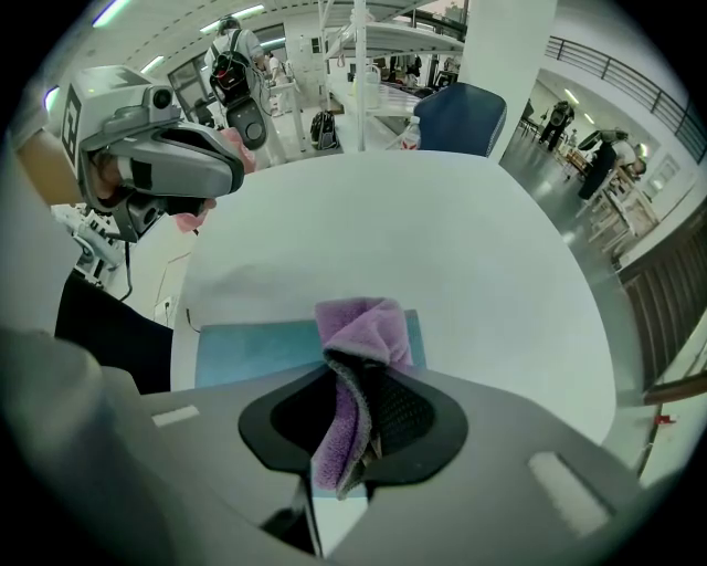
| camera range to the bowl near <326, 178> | no bowl visible |
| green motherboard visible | no |
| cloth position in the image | <359, 328> |
